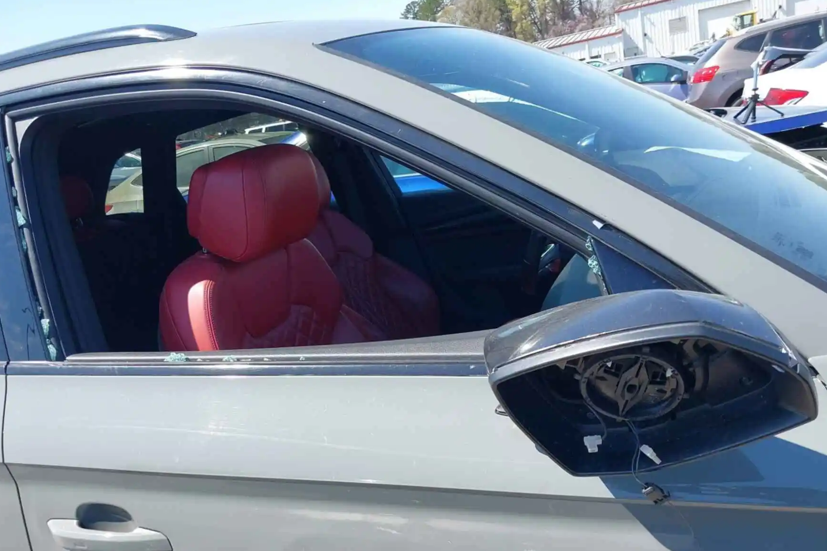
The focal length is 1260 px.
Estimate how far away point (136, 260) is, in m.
2.818
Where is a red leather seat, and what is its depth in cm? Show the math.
Location: (256, 260)
Edge pixels: (252, 149), (258, 347)
Apparent span = √((258 - 252)² + (347 - 149)²) = 198 px
Real span ≈ 35.7 cm
Depth = focal length · real span / apparent span = 1260 · 35.7 / 198 = 227.2 cm
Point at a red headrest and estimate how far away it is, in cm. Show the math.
Location: (254, 202)
Edge pixels: (189, 227), (318, 176)
Apparent span = √((318 - 189)² + (227 - 176)²) = 139 px
Real span ≈ 24.4 cm
Depth = focal length · real span / apparent span = 1260 · 24.4 / 139 = 221.2 cm
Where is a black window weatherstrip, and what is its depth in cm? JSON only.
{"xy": [362, 133], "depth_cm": 181.2}
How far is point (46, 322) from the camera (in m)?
1.943
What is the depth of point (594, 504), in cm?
163.9
